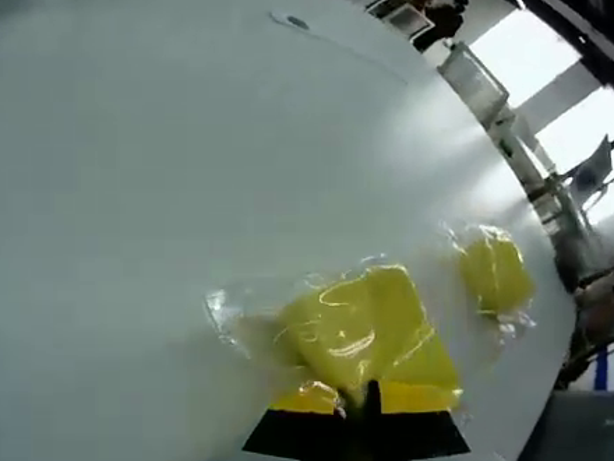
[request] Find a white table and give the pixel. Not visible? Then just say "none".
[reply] (148, 186)
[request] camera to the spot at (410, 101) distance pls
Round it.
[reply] 40 centimeters
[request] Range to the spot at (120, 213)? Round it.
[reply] 11 centimeters
